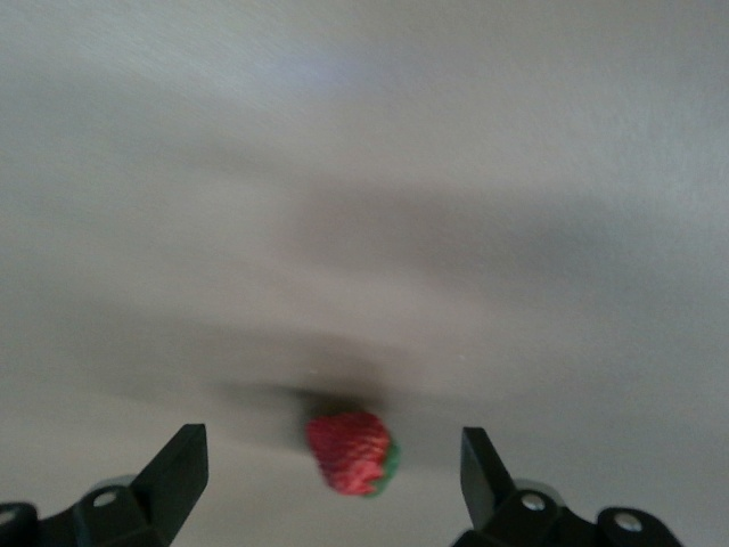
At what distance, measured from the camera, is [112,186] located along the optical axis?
16.1 cm

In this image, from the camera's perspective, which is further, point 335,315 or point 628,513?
point 335,315

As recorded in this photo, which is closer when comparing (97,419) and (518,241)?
(518,241)

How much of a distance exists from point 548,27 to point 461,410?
14.8 cm

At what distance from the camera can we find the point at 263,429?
19.3 cm

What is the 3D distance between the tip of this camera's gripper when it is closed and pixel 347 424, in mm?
14

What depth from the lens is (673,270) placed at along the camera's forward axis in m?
0.17

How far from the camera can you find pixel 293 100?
5.93 inches

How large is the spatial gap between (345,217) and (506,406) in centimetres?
10.5

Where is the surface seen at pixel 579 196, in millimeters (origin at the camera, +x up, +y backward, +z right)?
(29, -160, 77)

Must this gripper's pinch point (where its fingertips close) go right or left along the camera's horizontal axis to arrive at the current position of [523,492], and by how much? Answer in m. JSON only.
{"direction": "right", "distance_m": 0.049}

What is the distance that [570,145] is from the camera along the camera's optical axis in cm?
15.4

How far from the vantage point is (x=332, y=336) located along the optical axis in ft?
0.59

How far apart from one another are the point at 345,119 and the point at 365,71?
1.7 cm

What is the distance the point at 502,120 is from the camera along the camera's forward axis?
0.15 m

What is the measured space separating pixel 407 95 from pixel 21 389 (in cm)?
20.1

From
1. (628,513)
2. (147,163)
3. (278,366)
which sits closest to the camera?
(628,513)

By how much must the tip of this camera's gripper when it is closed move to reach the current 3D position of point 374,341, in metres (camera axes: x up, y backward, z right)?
(0.033, -0.015, 0.014)

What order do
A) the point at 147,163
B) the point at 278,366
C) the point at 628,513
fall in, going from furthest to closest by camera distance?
the point at 278,366
the point at 147,163
the point at 628,513

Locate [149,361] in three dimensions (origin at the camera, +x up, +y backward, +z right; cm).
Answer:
(-3.6, -18.4, -9.1)

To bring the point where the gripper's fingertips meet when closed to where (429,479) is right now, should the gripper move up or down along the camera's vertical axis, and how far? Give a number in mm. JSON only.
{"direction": "down", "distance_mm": 33}

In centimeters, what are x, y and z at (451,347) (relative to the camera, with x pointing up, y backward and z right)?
(-2.9, -17.9, 3.4)

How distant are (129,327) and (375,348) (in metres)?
0.10

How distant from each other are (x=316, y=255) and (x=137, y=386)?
98 millimetres

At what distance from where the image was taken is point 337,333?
178mm

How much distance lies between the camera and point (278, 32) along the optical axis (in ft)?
0.47

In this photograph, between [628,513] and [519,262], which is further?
[519,262]
